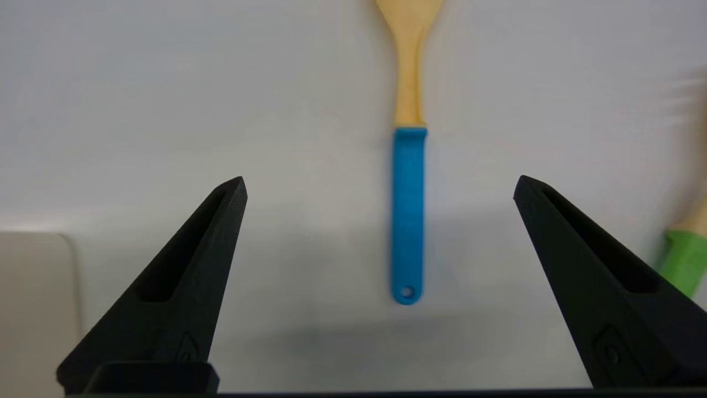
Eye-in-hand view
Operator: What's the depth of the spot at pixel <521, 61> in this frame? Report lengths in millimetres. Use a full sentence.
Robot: The camera sees the spot at pixel <521, 61> at a depth of 177 mm.
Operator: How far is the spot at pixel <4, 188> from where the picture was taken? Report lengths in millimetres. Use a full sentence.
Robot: Relative to the camera, the spot at pixel <4, 188> sits at a depth of 165 mm.
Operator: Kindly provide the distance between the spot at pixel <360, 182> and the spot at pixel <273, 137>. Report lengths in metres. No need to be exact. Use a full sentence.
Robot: Between the spot at pixel <360, 182> and the spot at pixel <273, 137>, the distance is 0.05 m.
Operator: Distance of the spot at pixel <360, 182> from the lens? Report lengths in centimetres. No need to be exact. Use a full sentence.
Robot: The camera sees the spot at pixel <360, 182> at a depth of 17 cm.
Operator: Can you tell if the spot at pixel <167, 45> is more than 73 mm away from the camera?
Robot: yep
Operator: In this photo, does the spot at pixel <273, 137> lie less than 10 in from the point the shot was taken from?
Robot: yep
